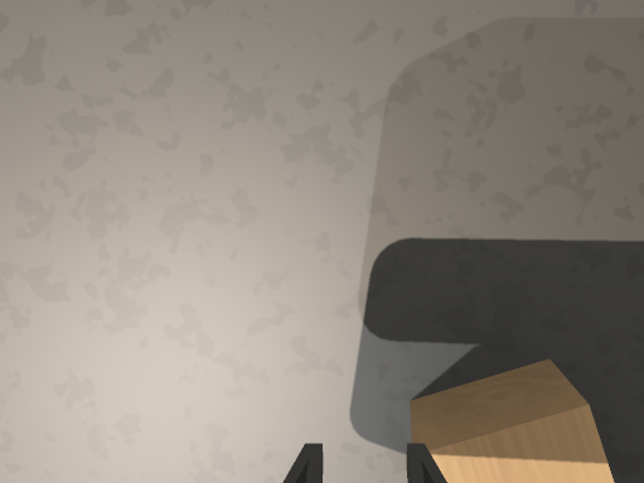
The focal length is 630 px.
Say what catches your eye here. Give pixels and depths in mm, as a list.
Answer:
- block (523,459): 158 mm

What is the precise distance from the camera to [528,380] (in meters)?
0.184

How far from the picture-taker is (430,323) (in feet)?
0.653

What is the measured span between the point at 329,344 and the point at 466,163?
0.235 ft

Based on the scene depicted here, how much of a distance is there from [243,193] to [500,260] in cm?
8.3

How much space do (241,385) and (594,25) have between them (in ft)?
0.511

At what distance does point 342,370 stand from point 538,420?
0.221 ft

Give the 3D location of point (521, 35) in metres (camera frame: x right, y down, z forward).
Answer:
(0.060, -0.061, 0.188)

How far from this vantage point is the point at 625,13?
18.4 centimetres

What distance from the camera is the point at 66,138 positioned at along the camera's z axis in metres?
0.208

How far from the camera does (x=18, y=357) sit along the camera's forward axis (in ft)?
0.712

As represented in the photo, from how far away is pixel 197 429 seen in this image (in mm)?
212

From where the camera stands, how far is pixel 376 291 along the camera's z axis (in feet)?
0.657

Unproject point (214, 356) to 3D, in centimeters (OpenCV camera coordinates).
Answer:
(-3.5, 3.8, 20.9)

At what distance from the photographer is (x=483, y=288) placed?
0.643ft
